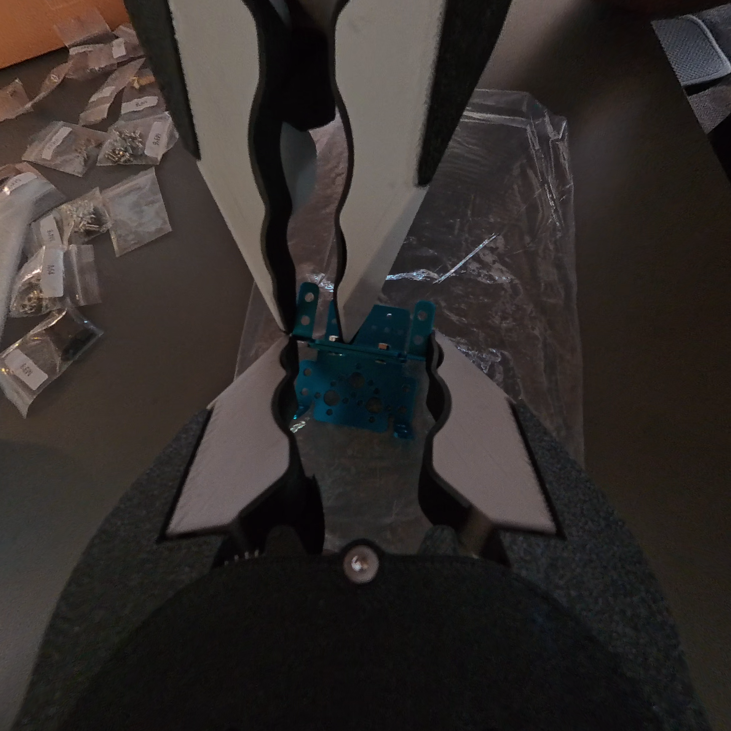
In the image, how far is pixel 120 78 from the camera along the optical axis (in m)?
0.235

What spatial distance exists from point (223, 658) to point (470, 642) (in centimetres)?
3.4

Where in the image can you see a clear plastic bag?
(494,316)

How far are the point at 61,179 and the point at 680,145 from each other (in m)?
0.403

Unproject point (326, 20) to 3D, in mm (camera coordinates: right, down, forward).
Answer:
(-11, -100, 89)

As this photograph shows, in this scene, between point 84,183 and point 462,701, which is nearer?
point 462,701

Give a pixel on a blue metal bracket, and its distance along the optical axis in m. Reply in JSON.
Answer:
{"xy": [356, 391], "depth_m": 0.148}

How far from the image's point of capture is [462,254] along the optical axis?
0.172 metres

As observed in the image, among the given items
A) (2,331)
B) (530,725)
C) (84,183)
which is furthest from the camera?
(84,183)

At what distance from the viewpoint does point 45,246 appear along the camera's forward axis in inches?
7.91

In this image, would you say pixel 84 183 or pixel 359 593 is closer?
pixel 359 593

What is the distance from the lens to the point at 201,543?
58 millimetres

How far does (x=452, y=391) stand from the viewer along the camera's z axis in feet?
0.321

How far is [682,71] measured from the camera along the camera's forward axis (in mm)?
287

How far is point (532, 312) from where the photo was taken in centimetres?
15.9

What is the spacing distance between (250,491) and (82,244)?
0.233 m

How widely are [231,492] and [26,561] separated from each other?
17.3 cm

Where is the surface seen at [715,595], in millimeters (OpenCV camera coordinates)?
(137, 90, 120)

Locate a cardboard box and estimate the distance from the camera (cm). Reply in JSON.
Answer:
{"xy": [39, 27], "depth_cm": 24.6}

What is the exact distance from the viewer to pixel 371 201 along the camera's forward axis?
88mm
